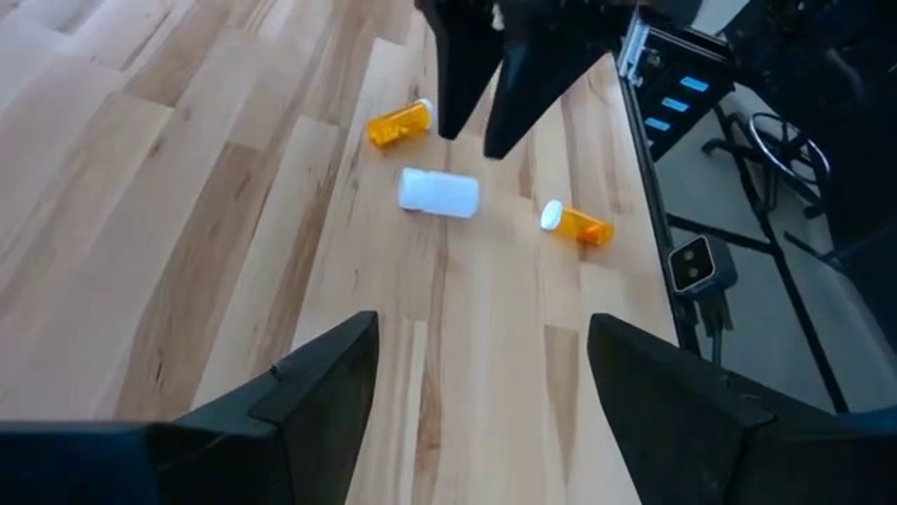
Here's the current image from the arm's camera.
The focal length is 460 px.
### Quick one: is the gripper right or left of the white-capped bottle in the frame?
right

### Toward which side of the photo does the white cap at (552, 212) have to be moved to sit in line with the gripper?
left

